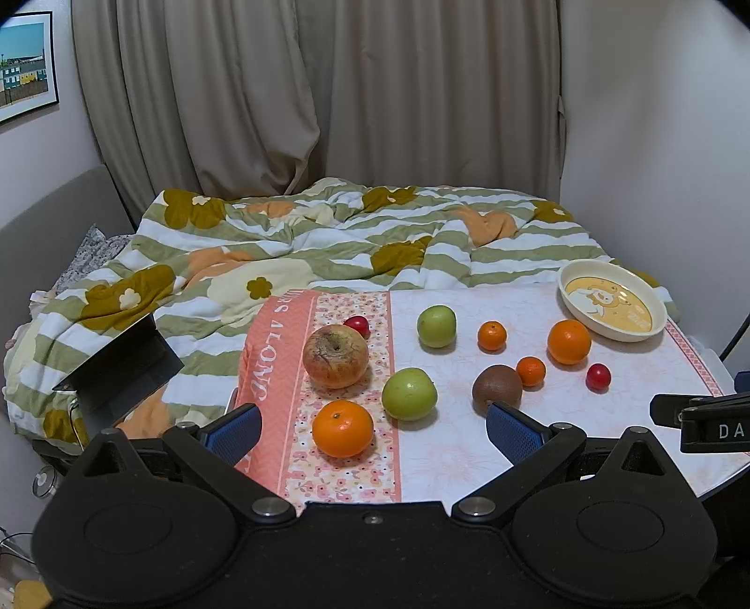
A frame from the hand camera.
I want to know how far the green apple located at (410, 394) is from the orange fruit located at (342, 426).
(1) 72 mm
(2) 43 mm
(1) 72 mm
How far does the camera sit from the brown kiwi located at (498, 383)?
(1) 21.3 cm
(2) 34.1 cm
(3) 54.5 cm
(2) 34.1 cm
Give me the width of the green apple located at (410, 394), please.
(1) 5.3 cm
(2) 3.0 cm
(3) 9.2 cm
(1) 5.3 cm
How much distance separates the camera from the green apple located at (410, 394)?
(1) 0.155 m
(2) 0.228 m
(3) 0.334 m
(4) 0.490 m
(3) 0.334 m
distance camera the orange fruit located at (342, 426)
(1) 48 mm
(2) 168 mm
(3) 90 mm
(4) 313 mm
(4) 313 mm
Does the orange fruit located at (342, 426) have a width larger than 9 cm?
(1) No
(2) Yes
(1) No
